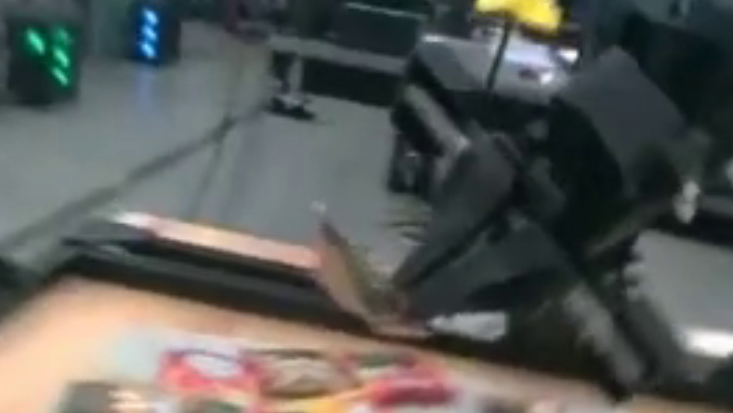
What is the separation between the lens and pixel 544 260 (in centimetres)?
37.6

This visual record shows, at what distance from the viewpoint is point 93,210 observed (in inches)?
133.99

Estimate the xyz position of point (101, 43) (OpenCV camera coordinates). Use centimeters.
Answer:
(-153.4, -92.9, 537.5)

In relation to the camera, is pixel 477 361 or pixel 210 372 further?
pixel 477 361

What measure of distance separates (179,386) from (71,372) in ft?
0.224

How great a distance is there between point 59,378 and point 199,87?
16.469 ft

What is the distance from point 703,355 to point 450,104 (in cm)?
35.6

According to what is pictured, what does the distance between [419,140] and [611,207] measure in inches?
4.17

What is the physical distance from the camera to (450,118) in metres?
0.430

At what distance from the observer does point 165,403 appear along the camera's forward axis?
1.650 feet

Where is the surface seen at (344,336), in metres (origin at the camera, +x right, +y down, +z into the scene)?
(-0.017, 0.096, 0.660)

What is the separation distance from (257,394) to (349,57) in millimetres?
710

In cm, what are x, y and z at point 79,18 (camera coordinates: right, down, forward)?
(-157.8, -101.9, 511.3)

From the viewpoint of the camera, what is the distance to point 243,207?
344.8 cm

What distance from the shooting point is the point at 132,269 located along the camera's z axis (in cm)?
68.1

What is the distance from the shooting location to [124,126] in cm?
470.2

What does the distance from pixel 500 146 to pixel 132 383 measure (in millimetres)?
265

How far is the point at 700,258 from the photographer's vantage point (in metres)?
1.093

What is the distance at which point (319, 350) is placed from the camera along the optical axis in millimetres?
619
